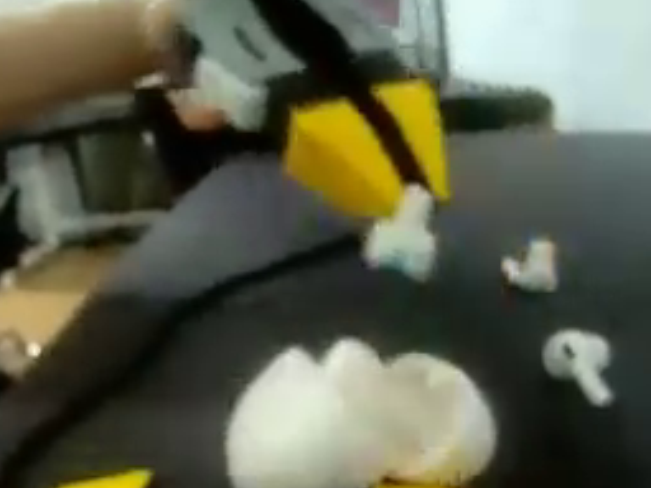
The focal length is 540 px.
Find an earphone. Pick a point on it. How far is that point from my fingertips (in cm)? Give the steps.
Where the fingertips would meet: pixel (303, 455), depth ~ 12.8 cm
Earphone: pixel (403, 232), depth ~ 15.5 cm
Ahead = object depth - fingertip depth = 15.5 - 12.8 = 2.7 cm
Right of the fingertips ~ 3.1 cm
Down from the fingertips ~ -5.6 cm
Straight-line distance = sqrt(ahead**2 + right**2 + down**2) = sqrt(2.7**2 + 3.1**2 + (-5.6)**2) = 6.9 cm
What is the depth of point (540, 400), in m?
0.145
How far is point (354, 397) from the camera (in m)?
0.097
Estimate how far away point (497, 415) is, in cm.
14.3
